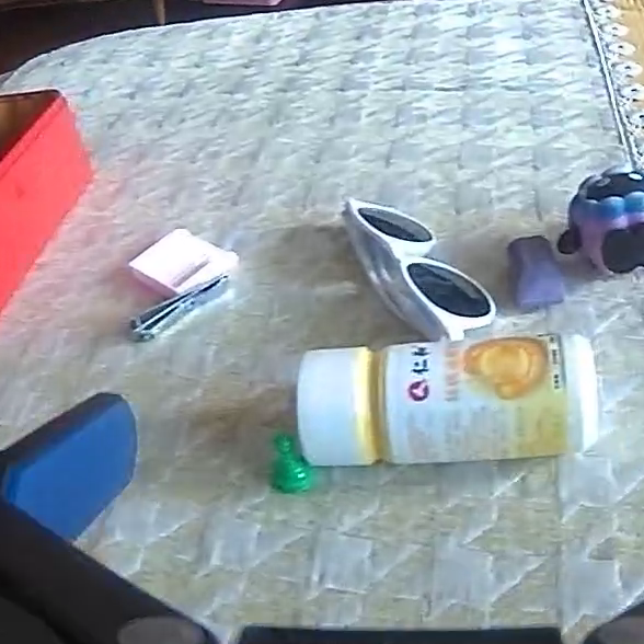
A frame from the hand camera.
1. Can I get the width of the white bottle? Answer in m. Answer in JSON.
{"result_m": 0.042}
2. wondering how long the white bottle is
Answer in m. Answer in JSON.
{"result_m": 0.104}
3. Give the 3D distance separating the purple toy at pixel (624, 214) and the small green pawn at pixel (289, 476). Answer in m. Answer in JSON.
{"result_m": 0.176}
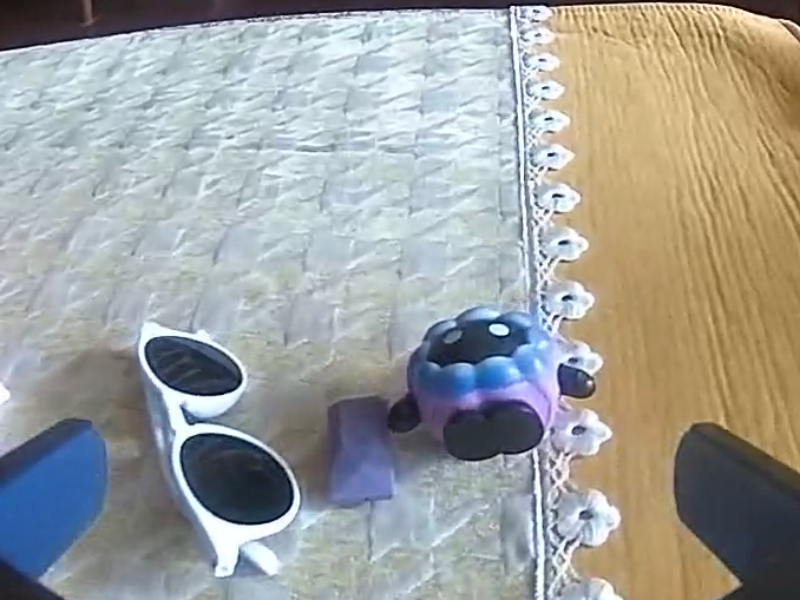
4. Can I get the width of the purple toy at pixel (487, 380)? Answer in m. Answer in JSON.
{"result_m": 0.047}
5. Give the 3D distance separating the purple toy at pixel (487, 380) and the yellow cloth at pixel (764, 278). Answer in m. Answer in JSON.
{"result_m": 0.152}
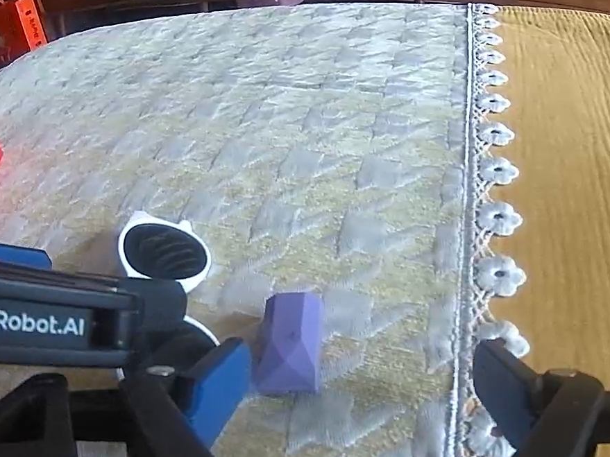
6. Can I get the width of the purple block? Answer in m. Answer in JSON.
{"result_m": 0.021}
